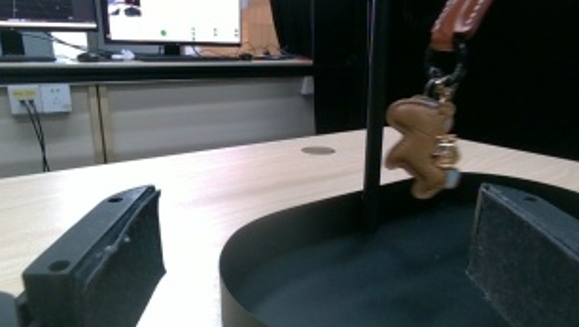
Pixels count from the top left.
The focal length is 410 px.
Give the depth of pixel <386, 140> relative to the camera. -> 67.4 centimeters
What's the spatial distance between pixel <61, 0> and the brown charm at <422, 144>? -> 165.2 centimeters
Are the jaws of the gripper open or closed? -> Open
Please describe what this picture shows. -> The picture shows a brown animal-shaped charm hanging from a strap near a black pole and a dark, low-walled container on a light wooden table, with gripper jaws in the foreground and monitors in the background.
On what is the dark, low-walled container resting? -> The dark container is on the light wooden table.
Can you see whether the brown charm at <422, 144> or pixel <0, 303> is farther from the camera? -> the brown charm at <422, 144>
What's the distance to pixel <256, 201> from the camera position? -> 38.7 centimeters
